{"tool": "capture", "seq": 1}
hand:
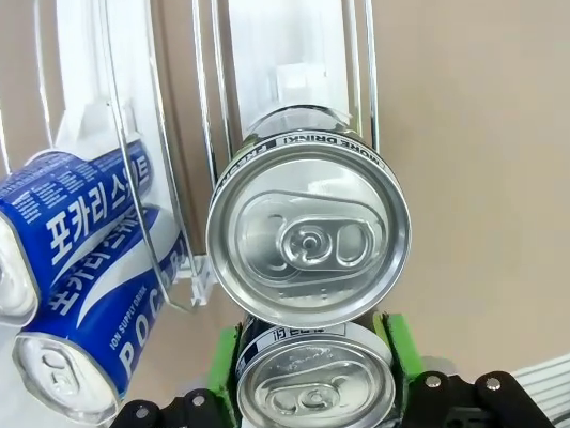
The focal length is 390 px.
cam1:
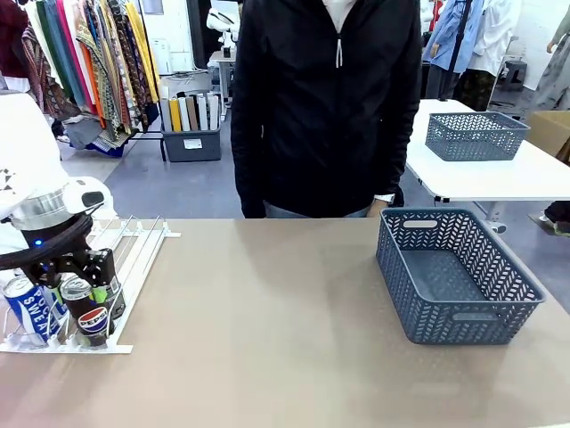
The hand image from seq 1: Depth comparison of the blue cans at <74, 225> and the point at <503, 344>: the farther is the point at <503, 344>.
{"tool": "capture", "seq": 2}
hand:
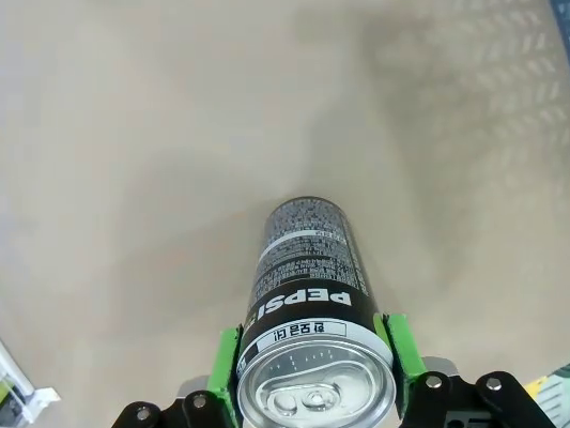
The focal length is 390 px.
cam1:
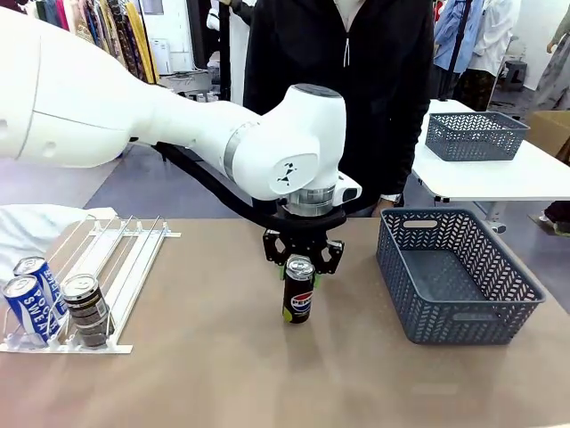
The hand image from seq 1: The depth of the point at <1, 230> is 10.7 cm.
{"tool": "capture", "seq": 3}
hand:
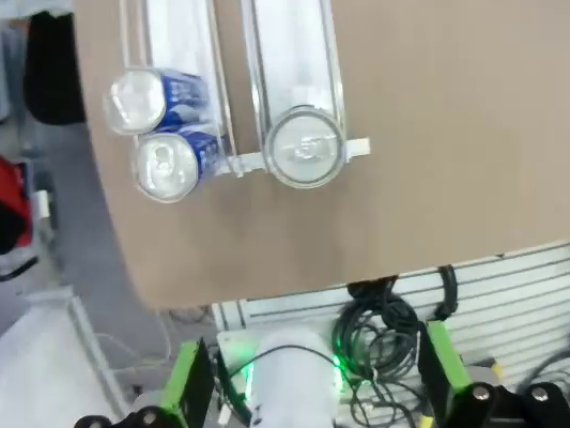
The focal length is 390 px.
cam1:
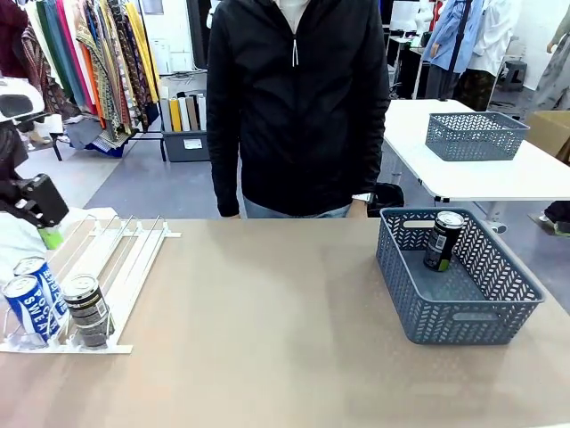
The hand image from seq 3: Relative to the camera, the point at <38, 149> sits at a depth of 133.0 cm.
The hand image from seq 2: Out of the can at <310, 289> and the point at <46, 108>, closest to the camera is the can at <310, 289>.
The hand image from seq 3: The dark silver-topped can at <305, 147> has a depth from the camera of 26.1 cm.
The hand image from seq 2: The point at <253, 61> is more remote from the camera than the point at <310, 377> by 11.3 cm.
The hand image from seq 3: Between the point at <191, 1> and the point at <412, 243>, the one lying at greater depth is the point at <412, 243>.
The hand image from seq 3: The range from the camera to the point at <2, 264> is 137.8 cm.
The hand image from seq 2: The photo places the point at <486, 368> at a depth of 28.4 cm.
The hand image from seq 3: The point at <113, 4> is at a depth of 36.6 cm.
